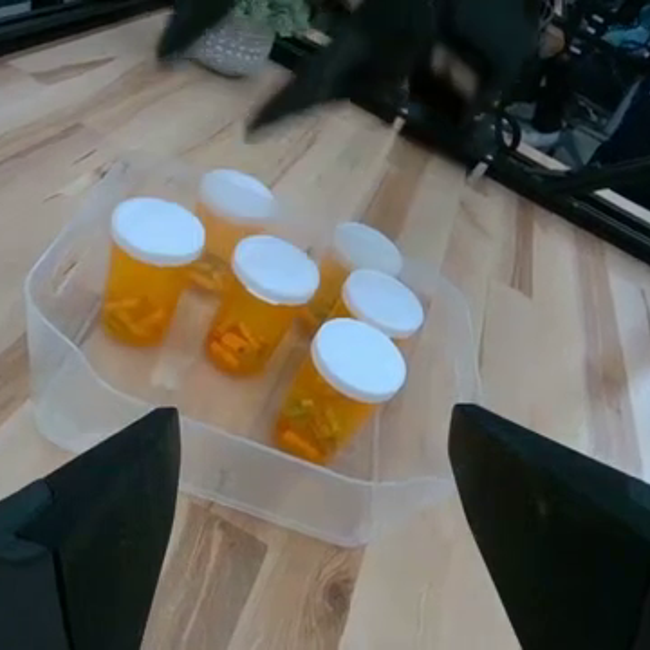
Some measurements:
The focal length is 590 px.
Q: Would moving the gripper leftward in the image take it from the round white cap seen at (277, 271) toward the orange pill bottle seen at (157, 232)?
A: yes
Q: Suppose an object were set at the exact midpoint of the orange pill bottle seen at (157, 232) and the round white cap seen at (277, 271). Would it show up right of the orange pill bottle seen at (157, 232) in the image?
A: yes
